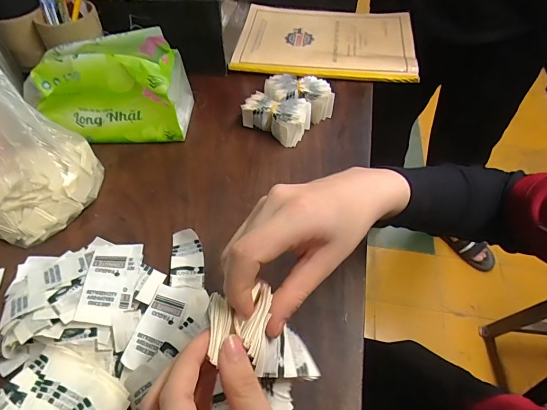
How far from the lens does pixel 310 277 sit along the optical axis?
0.738 feet

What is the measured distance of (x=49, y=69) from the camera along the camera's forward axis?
43.7cm

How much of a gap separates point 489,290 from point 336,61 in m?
0.861

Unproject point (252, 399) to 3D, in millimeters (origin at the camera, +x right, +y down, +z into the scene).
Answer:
(-10, 96, 179)

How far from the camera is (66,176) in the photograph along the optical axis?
37.5 cm

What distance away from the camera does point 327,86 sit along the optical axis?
507 mm

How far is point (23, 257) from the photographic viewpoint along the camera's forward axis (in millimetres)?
373

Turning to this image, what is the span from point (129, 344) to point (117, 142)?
0.283 metres

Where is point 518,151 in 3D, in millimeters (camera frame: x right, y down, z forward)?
(1106, -243, 1722)

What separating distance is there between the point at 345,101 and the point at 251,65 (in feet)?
0.535

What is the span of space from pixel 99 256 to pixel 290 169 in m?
0.241

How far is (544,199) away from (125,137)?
465 millimetres

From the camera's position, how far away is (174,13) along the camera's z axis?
52.4 centimetres

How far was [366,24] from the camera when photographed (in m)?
0.675

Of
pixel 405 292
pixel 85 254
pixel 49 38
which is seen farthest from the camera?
pixel 405 292

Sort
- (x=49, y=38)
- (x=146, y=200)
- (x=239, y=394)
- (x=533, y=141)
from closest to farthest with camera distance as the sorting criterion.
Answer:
(x=239, y=394), (x=146, y=200), (x=49, y=38), (x=533, y=141)

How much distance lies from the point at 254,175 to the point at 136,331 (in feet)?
0.739

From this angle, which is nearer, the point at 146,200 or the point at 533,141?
the point at 146,200

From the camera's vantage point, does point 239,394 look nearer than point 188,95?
Yes

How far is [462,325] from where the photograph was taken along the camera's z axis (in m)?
1.095

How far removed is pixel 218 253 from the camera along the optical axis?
38.2cm

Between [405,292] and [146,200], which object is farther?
[405,292]

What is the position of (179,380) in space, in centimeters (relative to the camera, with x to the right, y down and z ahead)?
(-4.6, 8.6, 17.6)
